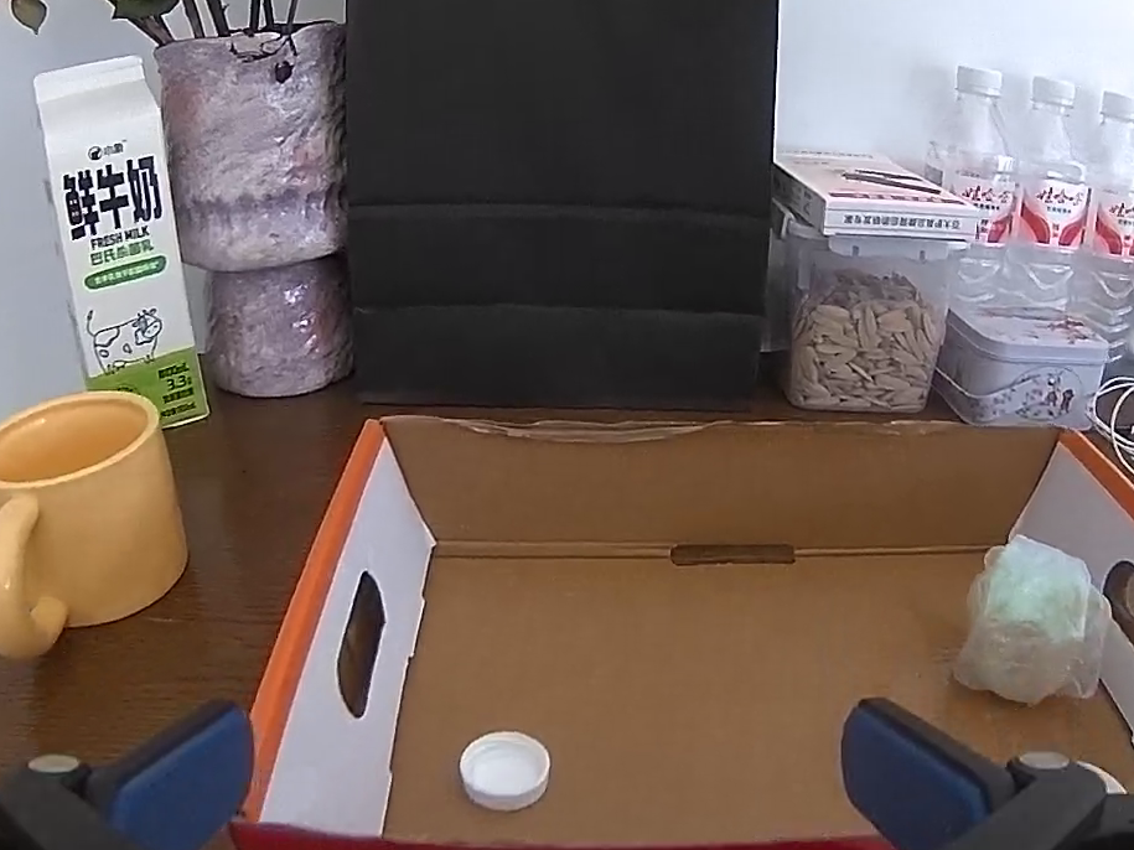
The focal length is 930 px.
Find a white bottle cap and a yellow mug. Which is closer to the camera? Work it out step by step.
White bottle cap: at (502, 773), depth ≈ 29.9 cm
Yellow mug: at (74, 482), depth ≈ 34.9 cm
Comparison: 29.9 < 34.9
Closer to the camera: white bottle cap
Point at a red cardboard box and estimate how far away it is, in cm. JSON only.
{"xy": [681, 605], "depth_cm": 39.7}
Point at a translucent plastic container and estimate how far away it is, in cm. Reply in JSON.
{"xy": [866, 302], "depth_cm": 54.3}
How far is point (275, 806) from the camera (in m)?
0.222
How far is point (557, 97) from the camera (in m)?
0.504
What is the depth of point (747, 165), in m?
0.509
